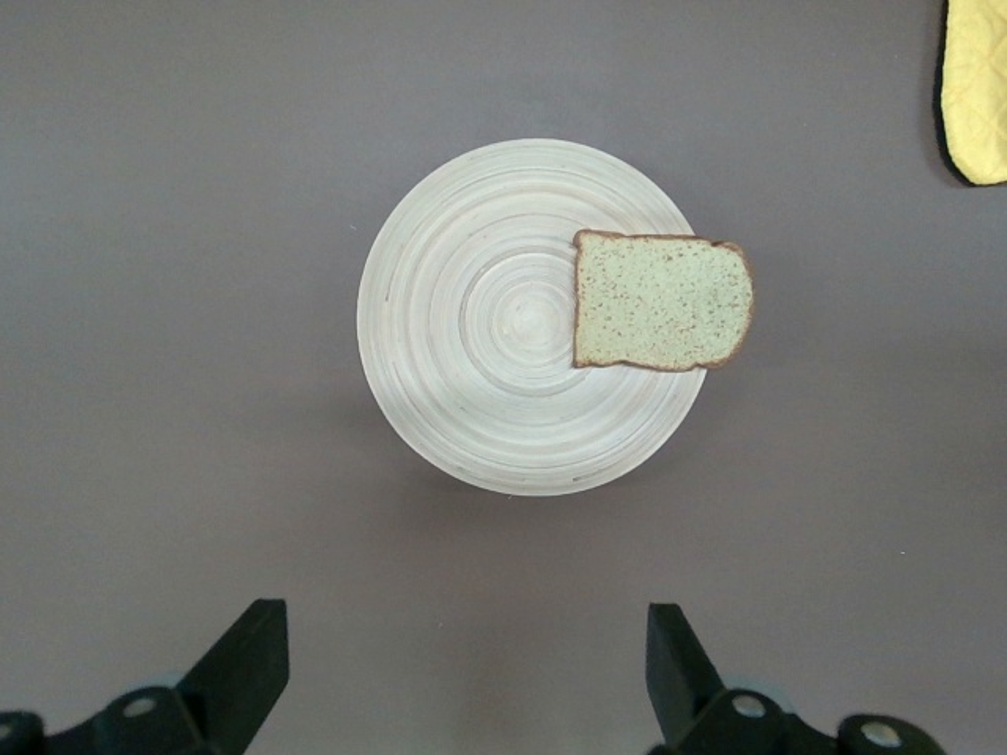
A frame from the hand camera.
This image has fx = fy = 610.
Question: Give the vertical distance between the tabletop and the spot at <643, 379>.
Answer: Its height is 2.3 centimetres.

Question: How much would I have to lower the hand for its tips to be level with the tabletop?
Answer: The tips are 39.3 centimetres up.

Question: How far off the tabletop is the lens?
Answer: The camera is at 54.2 centimetres.

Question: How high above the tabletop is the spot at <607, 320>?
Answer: Its height is 3.3 centimetres.

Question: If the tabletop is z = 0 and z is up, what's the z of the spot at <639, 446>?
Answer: Its height is 3.0 centimetres.

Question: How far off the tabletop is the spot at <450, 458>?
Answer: It's 2.8 centimetres up.

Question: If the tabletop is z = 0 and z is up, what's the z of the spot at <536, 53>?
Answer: It's 0.0 centimetres up.

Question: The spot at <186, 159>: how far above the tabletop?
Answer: Its height is 0.0 centimetres.

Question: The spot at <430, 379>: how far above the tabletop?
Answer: Its height is 1.6 centimetres.

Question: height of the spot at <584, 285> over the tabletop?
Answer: Its height is 2.9 centimetres.

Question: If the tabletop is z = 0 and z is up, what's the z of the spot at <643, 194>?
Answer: Its height is 3.3 centimetres.

